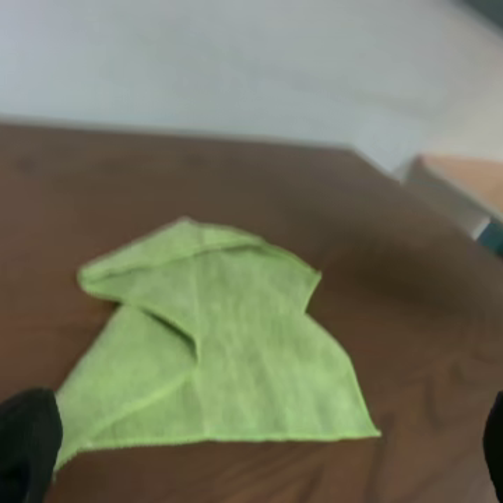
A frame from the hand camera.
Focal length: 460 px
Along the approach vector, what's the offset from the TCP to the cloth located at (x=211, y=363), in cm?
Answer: Around 22.8 cm forward.
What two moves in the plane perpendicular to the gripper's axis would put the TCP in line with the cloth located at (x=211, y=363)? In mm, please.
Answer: Go 47 mm to the left and 177 mm down.
